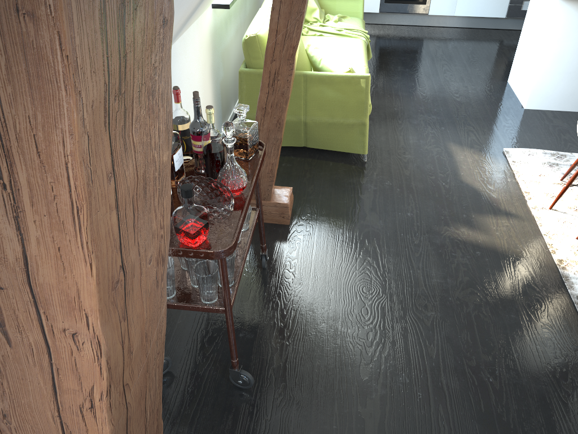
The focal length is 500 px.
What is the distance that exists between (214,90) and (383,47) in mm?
2739

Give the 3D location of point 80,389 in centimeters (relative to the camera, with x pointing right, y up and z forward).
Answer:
(-15, -12, 36)

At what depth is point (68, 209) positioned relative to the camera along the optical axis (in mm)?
260

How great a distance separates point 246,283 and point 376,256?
0.71 m

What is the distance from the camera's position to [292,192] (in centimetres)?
293

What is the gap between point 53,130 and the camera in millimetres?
233

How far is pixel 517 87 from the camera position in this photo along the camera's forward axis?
4.41 meters

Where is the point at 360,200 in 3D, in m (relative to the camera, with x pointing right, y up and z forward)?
(0.44, 0.10, 3.10)

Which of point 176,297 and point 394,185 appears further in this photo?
point 394,185

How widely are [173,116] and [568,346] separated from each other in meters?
1.95

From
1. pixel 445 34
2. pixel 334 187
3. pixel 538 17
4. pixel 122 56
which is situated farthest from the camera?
pixel 445 34

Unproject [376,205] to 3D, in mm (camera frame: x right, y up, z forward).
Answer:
(532, 67, 3055)

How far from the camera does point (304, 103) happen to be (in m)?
3.30

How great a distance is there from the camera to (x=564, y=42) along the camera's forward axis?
3864 millimetres

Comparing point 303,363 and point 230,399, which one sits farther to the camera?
point 303,363

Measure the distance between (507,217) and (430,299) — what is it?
90 cm

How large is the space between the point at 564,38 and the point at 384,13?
105 inches

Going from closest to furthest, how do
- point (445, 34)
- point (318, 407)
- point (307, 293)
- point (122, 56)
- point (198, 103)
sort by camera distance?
point (122, 56) → point (198, 103) → point (318, 407) → point (307, 293) → point (445, 34)

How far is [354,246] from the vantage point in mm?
2743

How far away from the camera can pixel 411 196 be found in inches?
124

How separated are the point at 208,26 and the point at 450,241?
1.96 meters

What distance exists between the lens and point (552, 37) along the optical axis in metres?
3.85

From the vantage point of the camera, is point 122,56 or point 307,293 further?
point 307,293
